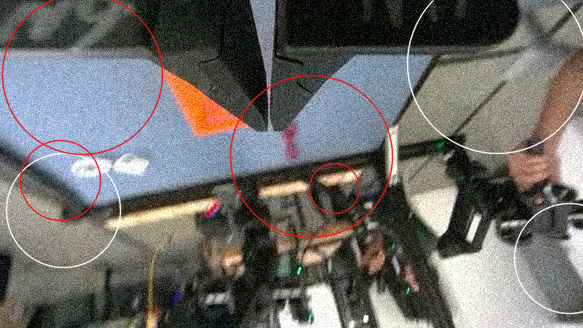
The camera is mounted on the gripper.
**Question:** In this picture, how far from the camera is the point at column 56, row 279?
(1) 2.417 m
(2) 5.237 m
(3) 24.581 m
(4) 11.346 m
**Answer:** (1)

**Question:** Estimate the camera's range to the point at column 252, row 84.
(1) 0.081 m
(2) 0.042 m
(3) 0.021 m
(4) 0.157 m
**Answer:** (1)

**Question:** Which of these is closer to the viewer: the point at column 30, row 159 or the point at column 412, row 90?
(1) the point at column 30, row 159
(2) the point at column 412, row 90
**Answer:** (1)

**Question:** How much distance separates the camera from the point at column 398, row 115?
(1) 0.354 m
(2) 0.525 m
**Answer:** (2)

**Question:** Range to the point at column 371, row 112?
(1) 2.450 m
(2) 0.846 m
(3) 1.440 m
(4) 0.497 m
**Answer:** (4)

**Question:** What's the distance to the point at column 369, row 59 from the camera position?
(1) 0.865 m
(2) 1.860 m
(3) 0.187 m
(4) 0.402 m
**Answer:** (4)

